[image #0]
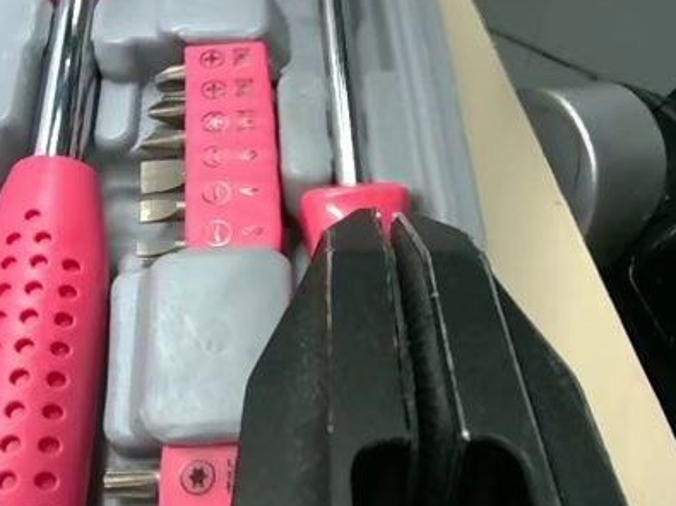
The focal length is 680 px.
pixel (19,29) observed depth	13.0cm
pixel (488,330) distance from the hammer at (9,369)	6.5cm
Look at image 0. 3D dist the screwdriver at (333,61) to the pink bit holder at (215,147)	3.0cm
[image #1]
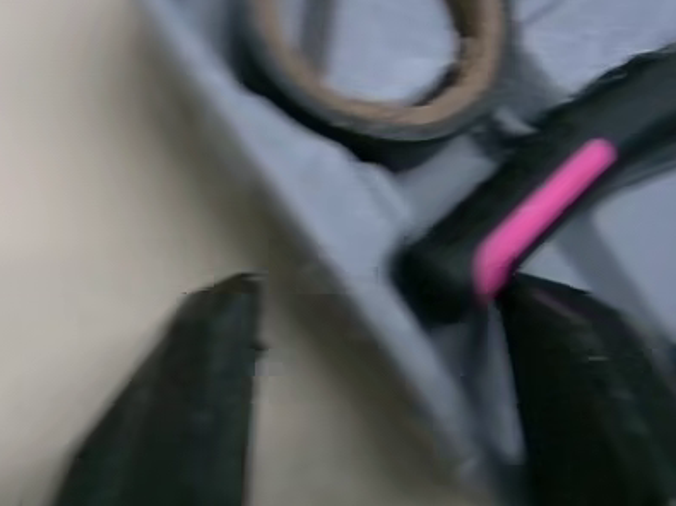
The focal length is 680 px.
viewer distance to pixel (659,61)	10.0cm
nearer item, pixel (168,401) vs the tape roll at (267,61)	Pixel (168,401)
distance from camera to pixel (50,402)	9.7cm
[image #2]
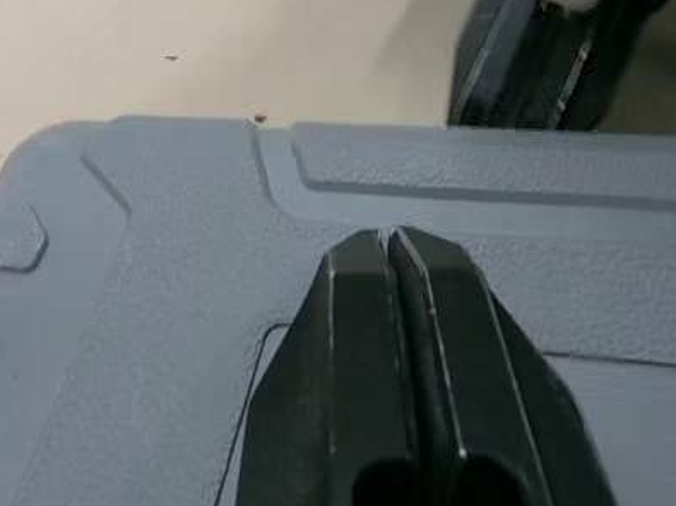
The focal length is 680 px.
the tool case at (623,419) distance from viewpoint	8.3cm
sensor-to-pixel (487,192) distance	10.8cm
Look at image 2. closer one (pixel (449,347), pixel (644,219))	Pixel (449,347)
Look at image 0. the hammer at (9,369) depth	9.1cm
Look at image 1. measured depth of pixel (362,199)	9.0cm
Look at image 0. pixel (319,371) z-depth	6.5cm
